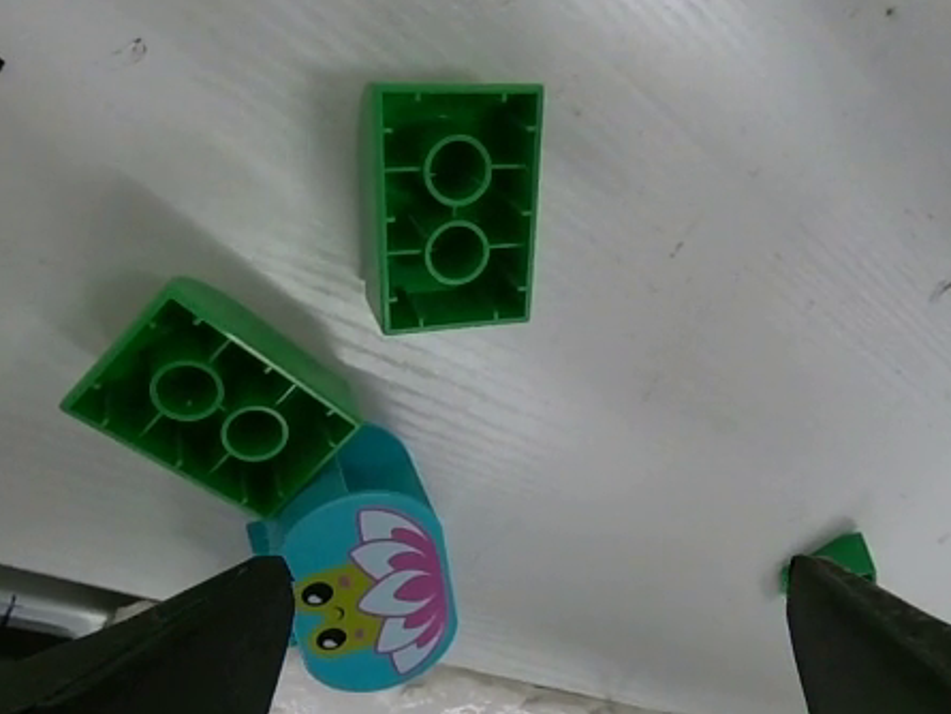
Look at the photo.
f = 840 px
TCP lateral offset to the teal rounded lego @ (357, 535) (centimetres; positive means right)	-4
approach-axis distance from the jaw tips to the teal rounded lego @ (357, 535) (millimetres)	25
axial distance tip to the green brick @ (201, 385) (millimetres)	39
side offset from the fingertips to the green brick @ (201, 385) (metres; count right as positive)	-0.07
